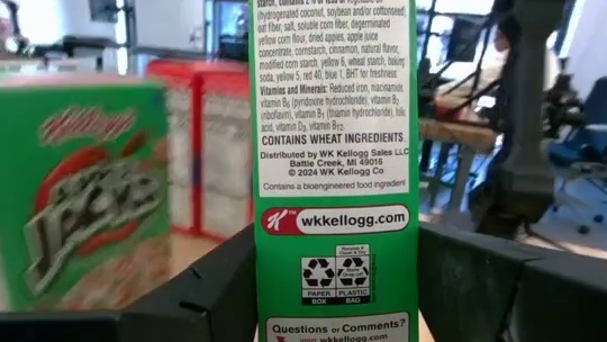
Of the spot at (515, 129) and the narrow printed side panel at (336, 240), the one in front from the camera's view is the narrow printed side panel at (336, 240).
The camera depth at the spot at (556, 332) is 1.9 inches.
The distance from the camera to the spot at (192, 210) is 10.3 inches.
As far as I can tell, the spot at (92, 154) is 5.5 inches from the camera.
The picture puts the spot at (500, 251) at a depth of 2.6 inches.
The camera depth at the spot at (7, 212) is 4.7 inches.
